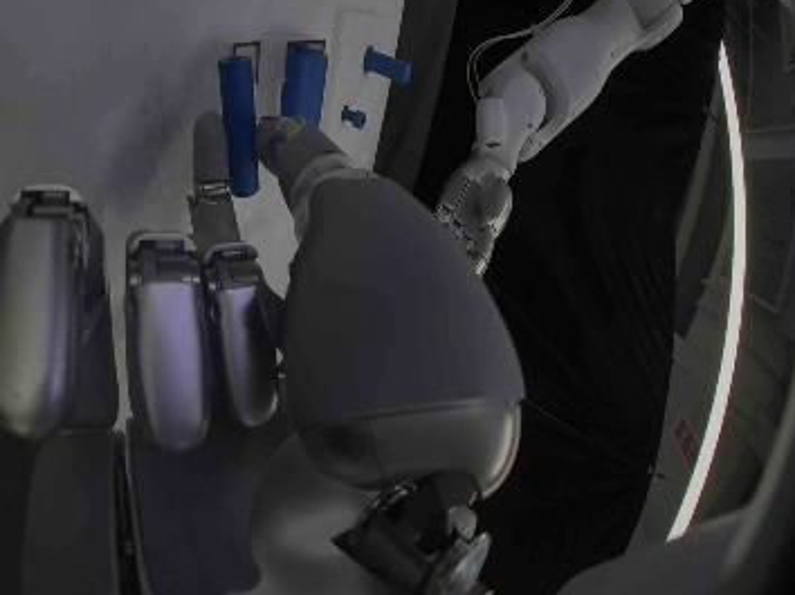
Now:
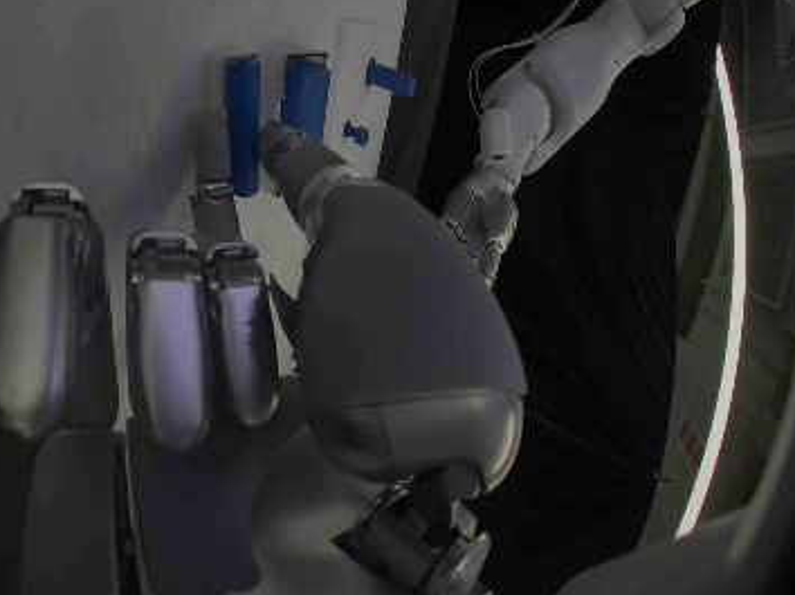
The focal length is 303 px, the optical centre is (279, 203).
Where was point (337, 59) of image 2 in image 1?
[336, 46]
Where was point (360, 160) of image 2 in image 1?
[357, 144]
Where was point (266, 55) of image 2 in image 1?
[268, 41]
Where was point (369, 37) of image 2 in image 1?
[367, 26]
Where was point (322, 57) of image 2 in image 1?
[320, 44]
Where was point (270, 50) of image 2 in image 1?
[272, 37]
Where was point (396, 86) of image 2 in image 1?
[393, 73]
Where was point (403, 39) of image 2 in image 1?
[401, 28]
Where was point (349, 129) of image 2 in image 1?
[347, 112]
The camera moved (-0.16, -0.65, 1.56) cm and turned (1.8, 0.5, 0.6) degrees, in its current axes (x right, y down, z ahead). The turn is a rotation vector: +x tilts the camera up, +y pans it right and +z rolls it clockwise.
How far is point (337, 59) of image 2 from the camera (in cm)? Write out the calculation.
Match in image 1: (336, 46)
Lens distortion: too large to triangulate
Estimated depth ≈ 21.6 cm
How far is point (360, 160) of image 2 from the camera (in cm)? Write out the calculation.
Match in image 1: (357, 144)
Lens distortion: too large to triangulate
Estimated depth ≈ 31.3 cm
